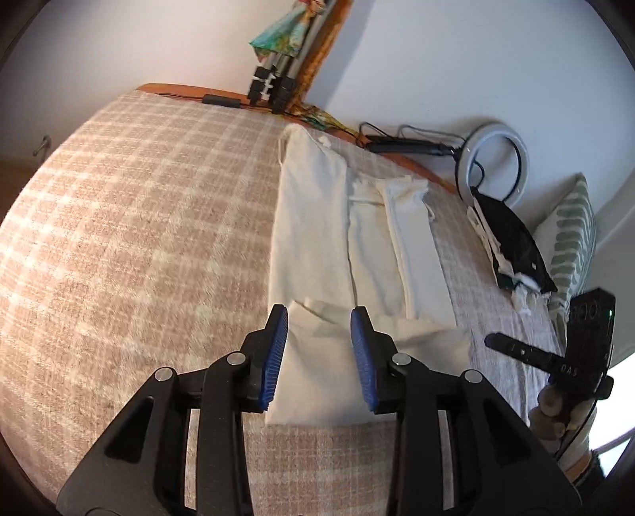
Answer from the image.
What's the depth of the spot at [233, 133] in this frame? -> 10.4 inches
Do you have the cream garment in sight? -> yep
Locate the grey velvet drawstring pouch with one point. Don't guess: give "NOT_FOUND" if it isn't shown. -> NOT_FOUND
